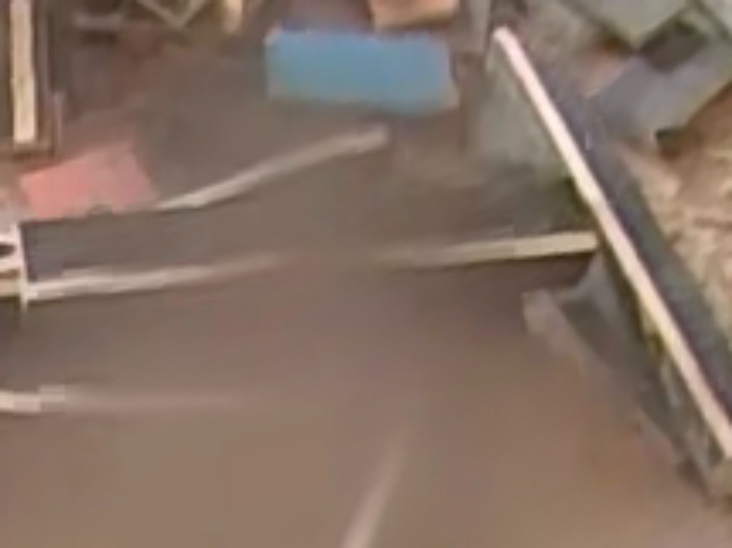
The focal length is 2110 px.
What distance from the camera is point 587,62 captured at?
151.9cm

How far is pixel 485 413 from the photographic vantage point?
1.33 m

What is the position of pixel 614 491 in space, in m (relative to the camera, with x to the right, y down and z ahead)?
(0.150, 0.132, 1.309)

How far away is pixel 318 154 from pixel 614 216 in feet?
0.67

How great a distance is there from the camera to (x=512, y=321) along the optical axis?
136.5 centimetres

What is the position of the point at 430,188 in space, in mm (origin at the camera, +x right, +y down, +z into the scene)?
(43, -57, 1424)

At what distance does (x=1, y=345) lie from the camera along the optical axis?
132.1 cm

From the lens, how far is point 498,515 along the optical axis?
1300mm

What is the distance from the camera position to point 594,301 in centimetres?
138.1

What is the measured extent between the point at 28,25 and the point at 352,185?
272 mm

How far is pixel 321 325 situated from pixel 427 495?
0.426ft

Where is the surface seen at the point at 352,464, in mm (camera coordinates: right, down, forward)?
(-9, 115, 1292)

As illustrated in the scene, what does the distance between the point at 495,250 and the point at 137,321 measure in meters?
0.24

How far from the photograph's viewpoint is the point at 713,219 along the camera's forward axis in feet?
4.75

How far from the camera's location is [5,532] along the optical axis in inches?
50.91

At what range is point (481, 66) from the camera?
4.931 ft

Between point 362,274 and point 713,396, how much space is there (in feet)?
0.77

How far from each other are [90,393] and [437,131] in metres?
0.33
